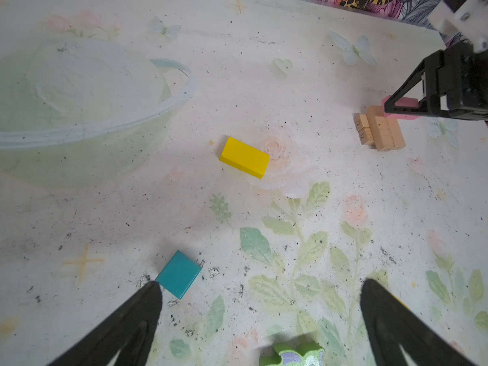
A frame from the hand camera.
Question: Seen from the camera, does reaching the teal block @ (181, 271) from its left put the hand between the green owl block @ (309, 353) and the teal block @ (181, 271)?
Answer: No

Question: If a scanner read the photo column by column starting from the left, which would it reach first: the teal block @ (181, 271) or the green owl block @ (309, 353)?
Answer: The teal block

